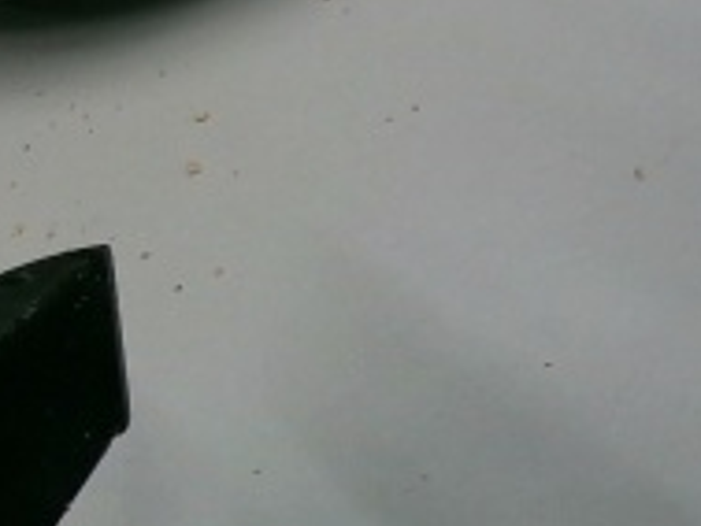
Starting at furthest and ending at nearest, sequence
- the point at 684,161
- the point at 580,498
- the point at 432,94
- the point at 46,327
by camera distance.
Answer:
the point at 432,94 → the point at 684,161 → the point at 580,498 → the point at 46,327

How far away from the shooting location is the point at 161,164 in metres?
0.163

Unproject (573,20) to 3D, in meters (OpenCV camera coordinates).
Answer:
(0.044, -0.048, 0.151)

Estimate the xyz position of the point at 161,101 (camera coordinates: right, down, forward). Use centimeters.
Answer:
(-3.9, -3.4, 17.3)

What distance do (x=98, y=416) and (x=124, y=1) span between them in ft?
0.444

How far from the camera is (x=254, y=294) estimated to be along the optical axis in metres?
0.141

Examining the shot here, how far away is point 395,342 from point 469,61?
0.197ft

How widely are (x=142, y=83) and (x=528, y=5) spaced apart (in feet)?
0.276

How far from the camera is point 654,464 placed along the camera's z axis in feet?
0.354

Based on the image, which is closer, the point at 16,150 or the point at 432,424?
the point at 432,424

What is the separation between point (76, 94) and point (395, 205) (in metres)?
0.084

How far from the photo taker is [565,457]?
112mm

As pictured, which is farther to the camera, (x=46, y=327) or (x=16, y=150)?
(x=16, y=150)

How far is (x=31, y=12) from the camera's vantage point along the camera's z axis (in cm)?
20.3

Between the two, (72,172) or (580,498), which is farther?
(72,172)

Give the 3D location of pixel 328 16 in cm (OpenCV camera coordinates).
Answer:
(-0.4, -5.3, 17.2)

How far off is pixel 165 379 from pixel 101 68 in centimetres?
8.2

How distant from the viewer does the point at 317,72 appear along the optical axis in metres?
0.164

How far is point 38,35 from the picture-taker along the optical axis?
0.197 meters

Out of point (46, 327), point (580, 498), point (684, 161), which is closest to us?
point (46, 327)

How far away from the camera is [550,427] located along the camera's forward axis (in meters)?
0.115

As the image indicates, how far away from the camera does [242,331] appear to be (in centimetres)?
13.8
